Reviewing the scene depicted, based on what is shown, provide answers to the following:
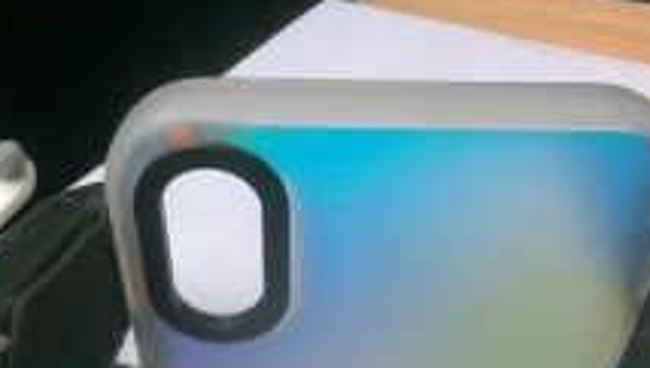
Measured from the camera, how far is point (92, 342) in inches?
3.16

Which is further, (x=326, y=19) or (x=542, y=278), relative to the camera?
(x=326, y=19)

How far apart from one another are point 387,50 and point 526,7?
0.120 m

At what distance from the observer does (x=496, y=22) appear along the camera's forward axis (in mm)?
508

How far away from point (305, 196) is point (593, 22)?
0.462m

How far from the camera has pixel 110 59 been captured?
1039 millimetres

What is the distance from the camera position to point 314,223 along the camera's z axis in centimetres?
7.9

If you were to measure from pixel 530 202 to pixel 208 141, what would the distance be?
3.8 centimetres

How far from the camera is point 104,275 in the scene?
0.083 meters

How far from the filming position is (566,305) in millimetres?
86

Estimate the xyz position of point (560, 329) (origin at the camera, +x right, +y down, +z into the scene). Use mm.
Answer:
(31, 19, 88)

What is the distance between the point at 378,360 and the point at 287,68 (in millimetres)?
439

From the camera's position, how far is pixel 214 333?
0.087 m

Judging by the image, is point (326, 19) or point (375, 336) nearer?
point (375, 336)

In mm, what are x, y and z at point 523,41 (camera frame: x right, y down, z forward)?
(137, -98, 455)

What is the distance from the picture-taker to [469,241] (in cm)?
8.0

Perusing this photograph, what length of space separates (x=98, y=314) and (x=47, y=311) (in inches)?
0.49

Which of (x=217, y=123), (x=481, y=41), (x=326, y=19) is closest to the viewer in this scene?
(x=217, y=123)

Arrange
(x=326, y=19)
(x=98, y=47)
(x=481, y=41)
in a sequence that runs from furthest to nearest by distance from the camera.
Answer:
(x=98, y=47), (x=326, y=19), (x=481, y=41)

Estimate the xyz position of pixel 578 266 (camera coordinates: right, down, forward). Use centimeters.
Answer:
(3.2, 1.0, 8.2)

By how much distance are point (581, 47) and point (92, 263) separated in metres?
0.444

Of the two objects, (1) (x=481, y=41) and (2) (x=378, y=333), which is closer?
(2) (x=378, y=333)

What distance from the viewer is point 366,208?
0.256 ft
